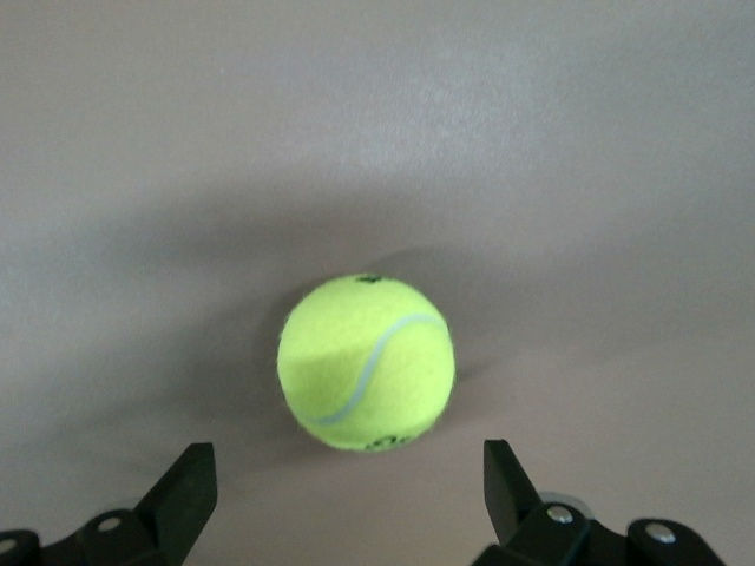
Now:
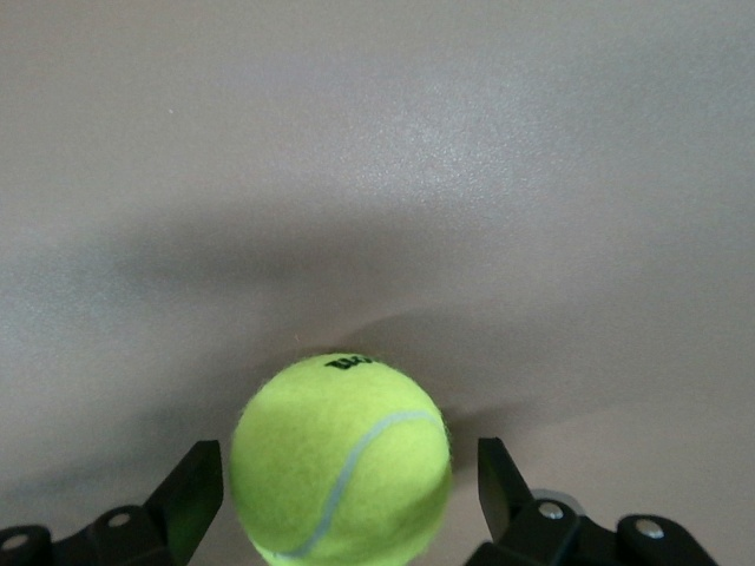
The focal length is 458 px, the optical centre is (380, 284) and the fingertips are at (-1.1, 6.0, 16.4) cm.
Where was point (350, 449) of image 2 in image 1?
[377, 338]
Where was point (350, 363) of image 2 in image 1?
[375, 278]
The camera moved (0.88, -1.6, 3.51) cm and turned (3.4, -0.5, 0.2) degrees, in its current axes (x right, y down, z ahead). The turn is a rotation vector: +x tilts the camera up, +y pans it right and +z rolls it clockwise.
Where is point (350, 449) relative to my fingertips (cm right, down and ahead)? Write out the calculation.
Same point in image 1: (377, 338)
Lens distortion: small
Corrected for the turn = (377, 338) rotated by (-3.4, 0.5, -0.2) degrees = (381, 366)
Parallax in y = 366 - 449 = -83 px
Pixels from centre = 366 - 284 = 82 px
Depth = (focal length × move down - pixels from centre × move ahead) / parallax = (458 × (-1.6) - 82 × 3.51) / (-83) = (-732.8 - 287.82) / (-83) = -1020.62 / (-83) = 12.3 cm
Right of the camera = (x - centre x) × depth / focal length = (350 - 380) × 12.3 / 458 = -0.8 cm
Down from the camera = (y - centre y) × depth / focal length = (449 - 284) × 12.3 / 458 = 4.4 cm
Offset = (right, down, depth) - fingertips = (-0.8, 4.4, 12.3) - (-1.1, 6.0, 16.4) = (0.3, -1.6, -4.1) cm
Between the fingers? no
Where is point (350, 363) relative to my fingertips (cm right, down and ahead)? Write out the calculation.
Same point in image 1: (375, 278)
Lens distortion: small
Corrected for the turn = (375, 278) rotated by (-3.4, 0.5, -0.2) degrees = (379, 305)
Parallax in y = 305 - 363 = -58 px
Pixels from centre = 305 - 284 = 21 px
Depth = (focal length × move down - pixels from centre × move ahead) / parallax = (458 × (-1.6) - 21 × 3.51) / (-58) = (-732.8 - 73.71) / (-58) = -806.51 / (-58) = 13.9 cm
Right of the camera = (x - centre x) × depth / focal length = (350 - 380) × 13.9 / 458 = -0.9 cm
Down from the camera = (y - centre y) × depth / focal length = (363 - 284) × 13.9 / 458 = 2.4 cm
Offset = (right, down, depth) - fingertips = (-0.9, 2.4, 13.9) - (-1.1, 6.0, 16.4) = (0.2, -3.6, -2.5) cm
Between the fingers? no
